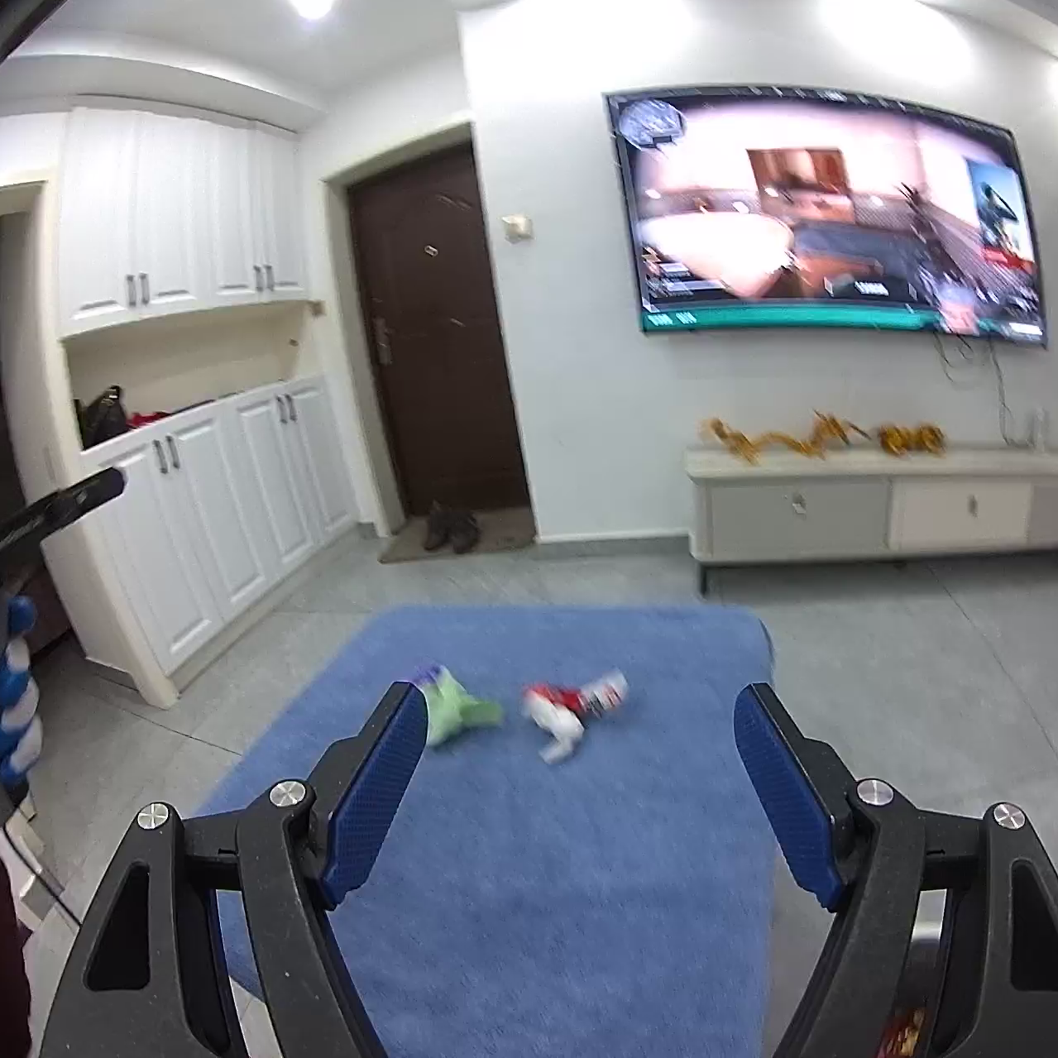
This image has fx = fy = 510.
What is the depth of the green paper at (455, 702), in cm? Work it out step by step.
True span ≈ 7.2 cm
Edge pixels: (442, 666), (465, 730)
Apparent span = √((465 − 442)² + (730 − 666)²) = 68 px
Distance = focal length × true span / apparent span = 510 × 7.2 / 68 = 54.0 cm
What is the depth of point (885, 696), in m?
1.051
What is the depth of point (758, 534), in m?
1.493
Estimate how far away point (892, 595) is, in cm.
142.7
